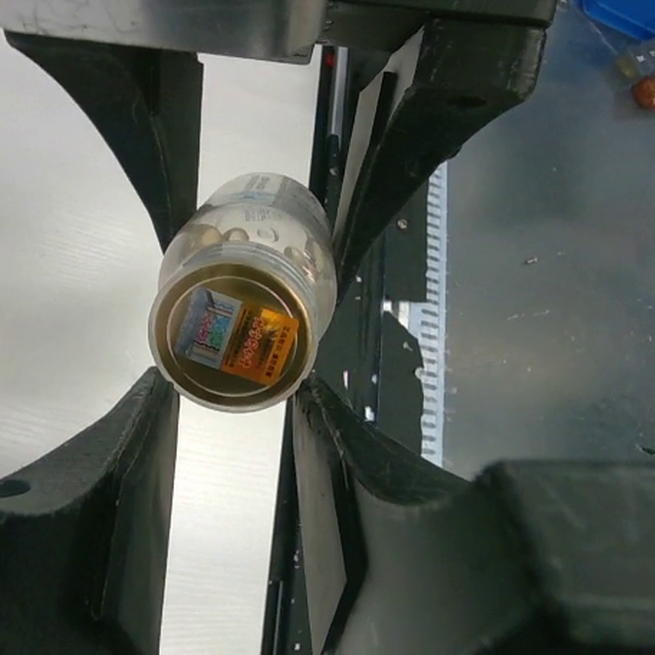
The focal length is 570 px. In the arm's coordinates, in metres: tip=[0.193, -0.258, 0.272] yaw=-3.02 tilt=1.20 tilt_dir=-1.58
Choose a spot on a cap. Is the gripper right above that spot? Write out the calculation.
Cap: pixel (234, 342)
Going straight down, the gripper lands at: (234, 382)
Offset right in the image: about -0.006 m
Offset up in the image: about 0.006 m
Image right, in the arm's axes = (cos(yaw), sin(yaw)) = (cos(-3.02), sin(-3.02)) = (-0.993, -0.121)
Image up, in the arm's axes = (-sin(yaw), cos(yaw)) = (0.121, -0.993)
Move = offset right * image right + offset up * image up = -0.006 * (-0.993, -0.121) + 0.006 * (0.121, -0.993) = (0.007, -0.005) m
Target = tip + move = (0.193, -0.258) + (0.007, -0.005) = (0.200, -0.263) m
Distance to move = sqrt(0.007^2 + (-0.005)^2) = 0.009 m
Lined up (within 0.02 m)? 0.009 < 0.02, so yes
